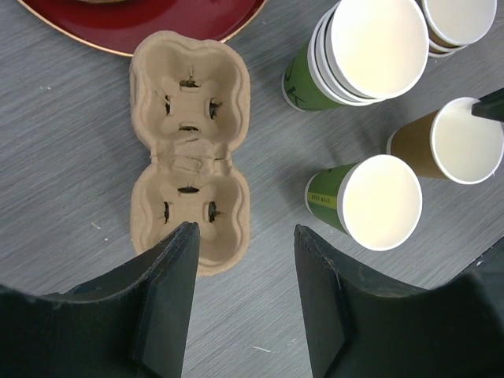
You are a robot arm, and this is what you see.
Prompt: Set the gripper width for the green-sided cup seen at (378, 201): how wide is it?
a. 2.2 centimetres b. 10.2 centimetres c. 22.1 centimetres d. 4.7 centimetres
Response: b.

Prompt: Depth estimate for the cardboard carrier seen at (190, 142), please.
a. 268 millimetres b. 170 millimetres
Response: a.

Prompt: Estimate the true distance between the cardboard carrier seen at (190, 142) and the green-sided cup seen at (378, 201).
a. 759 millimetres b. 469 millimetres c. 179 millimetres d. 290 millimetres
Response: c.

